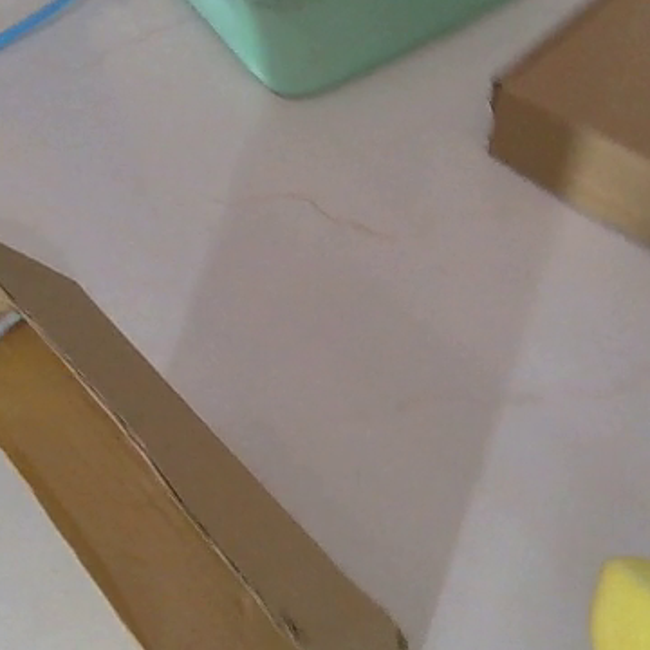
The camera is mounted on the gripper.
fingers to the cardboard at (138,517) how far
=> Around 10.6 cm.
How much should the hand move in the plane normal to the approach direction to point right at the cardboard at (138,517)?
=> Left 3.5 cm, down 5.9 cm.
